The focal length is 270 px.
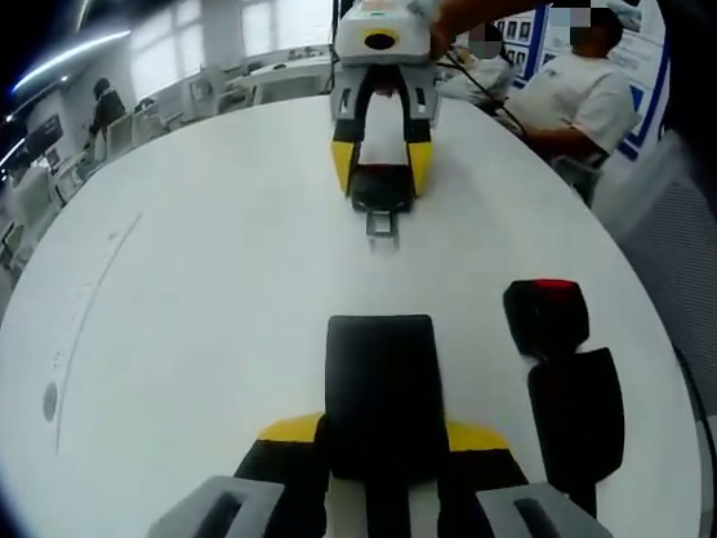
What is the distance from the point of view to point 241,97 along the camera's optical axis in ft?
7.028

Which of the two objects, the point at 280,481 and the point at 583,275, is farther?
the point at 583,275

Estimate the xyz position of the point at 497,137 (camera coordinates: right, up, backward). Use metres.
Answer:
(0.232, 0.234, -0.392)

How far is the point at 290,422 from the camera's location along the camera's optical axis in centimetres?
9.3

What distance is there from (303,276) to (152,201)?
28.0 cm

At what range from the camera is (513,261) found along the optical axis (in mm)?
192

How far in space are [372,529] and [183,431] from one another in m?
0.114

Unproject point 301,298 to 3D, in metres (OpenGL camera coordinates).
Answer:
(-0.037, -0.019, -0.173)

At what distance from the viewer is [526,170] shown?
1.007 feet

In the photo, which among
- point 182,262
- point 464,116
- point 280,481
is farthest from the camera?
point 464,116

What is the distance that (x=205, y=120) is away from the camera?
1.837ft

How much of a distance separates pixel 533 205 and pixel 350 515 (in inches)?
12.26

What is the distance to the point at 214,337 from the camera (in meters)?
0.155

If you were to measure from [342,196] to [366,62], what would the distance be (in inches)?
5.38

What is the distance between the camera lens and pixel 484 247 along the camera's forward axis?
20.3 centimetres

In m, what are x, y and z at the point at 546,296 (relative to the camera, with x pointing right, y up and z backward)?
(0.109, -0.014, -0.133)

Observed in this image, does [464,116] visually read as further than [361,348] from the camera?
Yes

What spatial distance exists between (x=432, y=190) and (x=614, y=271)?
0.685 feet

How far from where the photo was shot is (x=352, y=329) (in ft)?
0.403

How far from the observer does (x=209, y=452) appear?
0.107 metres

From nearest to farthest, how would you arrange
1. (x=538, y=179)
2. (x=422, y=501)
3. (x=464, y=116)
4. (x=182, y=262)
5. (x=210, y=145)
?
1. (x=422, y=501)
2. (x=182, y=262)
3. (x=538, y=179)
4. (x=210, y=145)
5. (x=464, y=116)

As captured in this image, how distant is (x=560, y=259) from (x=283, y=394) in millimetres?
239

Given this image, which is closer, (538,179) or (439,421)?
(439,421)
